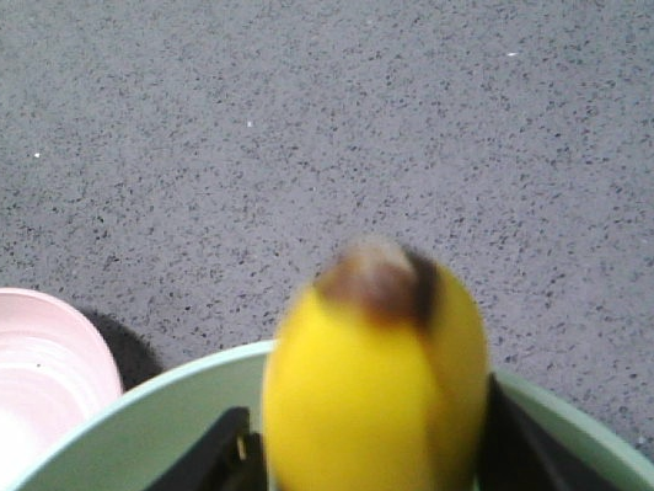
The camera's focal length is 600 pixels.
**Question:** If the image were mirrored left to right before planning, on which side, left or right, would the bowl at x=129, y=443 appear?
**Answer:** Right.

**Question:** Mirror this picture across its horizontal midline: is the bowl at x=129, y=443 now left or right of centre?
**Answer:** Left.

